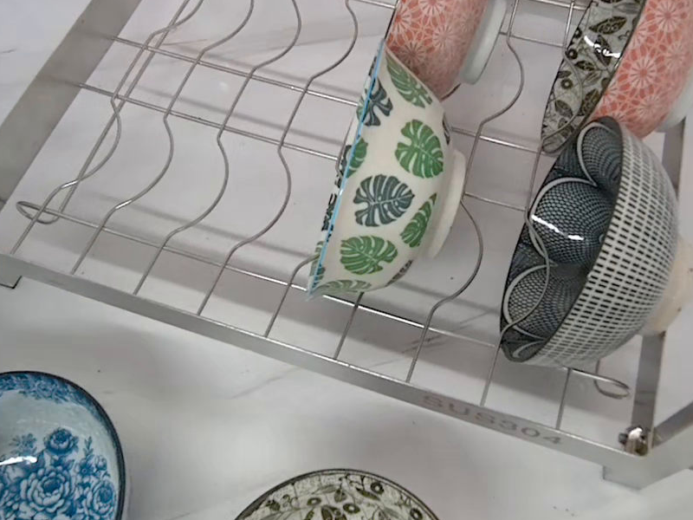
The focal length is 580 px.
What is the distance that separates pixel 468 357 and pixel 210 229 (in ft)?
0.591

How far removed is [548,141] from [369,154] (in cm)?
15.9

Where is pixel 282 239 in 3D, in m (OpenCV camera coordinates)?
(-0.038, -0.012, 0.376)

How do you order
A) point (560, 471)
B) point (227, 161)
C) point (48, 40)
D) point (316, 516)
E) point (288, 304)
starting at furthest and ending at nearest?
point (48, 40), point (227, 161), point (288, 304), point (560, 471), point (316, 516)

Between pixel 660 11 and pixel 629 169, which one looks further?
pixel 660 11

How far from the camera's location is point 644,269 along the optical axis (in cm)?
21.3

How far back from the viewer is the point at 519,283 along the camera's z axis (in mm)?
313

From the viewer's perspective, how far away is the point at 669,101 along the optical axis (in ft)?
0.898

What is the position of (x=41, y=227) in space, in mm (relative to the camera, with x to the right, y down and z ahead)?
(-194, -19, 401)

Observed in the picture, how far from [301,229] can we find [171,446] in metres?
0.141

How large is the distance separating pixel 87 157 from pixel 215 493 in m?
0.231

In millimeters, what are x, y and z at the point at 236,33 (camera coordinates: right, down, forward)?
(-80, -160, 455)

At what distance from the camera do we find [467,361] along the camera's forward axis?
328 mm

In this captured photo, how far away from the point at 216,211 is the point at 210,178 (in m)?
0.026

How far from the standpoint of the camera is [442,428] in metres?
0.314

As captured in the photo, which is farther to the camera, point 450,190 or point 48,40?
point 48,40

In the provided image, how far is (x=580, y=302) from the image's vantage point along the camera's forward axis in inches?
8.39

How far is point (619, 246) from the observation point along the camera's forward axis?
207mm

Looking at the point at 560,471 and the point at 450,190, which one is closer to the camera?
the point at 450,190

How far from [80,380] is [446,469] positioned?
21.3cm

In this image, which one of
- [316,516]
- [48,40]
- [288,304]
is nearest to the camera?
[316,516]

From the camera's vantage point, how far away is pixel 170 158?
410 mm

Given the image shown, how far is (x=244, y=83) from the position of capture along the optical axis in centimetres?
43.1
